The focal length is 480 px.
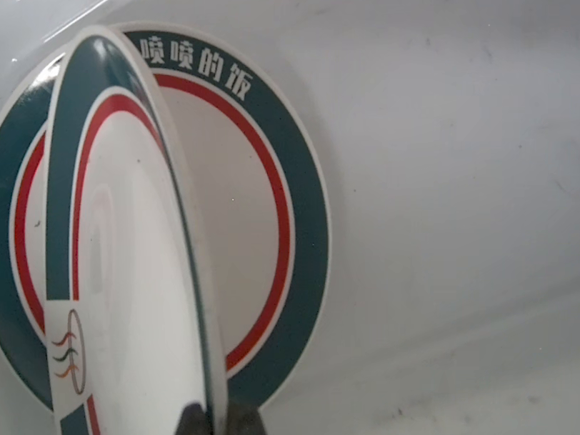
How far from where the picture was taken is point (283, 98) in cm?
19.8

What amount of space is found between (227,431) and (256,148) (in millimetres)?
134

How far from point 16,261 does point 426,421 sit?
195 millimetres

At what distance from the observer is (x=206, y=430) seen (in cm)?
8.6

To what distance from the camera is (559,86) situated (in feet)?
0.66

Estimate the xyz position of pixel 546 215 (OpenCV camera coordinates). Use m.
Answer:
(0.096, -0.003, 0.204)

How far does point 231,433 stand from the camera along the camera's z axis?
8.2 cm

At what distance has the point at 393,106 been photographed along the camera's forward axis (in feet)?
0.68

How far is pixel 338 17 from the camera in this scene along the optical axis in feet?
0.68

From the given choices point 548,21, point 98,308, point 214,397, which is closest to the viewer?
point 214,397

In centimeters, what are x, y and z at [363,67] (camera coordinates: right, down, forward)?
(3.0, -6.1, 20.8)

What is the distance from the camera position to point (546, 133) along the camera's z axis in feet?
0.66

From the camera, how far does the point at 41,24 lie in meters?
0.23

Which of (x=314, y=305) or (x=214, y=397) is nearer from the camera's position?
(x=214, y=397)

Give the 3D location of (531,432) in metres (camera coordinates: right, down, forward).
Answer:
(0.089, 0.075, 0.213)

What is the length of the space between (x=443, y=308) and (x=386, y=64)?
0.10 m

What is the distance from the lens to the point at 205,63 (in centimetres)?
20.1

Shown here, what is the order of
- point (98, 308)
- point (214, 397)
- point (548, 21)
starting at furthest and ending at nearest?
1. point (548, 21)
2. point (98, 308)
3. point (214, 397)

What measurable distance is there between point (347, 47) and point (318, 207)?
67 mm

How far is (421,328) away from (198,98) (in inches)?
5.08

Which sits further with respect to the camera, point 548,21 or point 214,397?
point 548,21

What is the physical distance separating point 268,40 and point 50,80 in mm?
106

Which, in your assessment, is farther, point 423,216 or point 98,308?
point 423,216
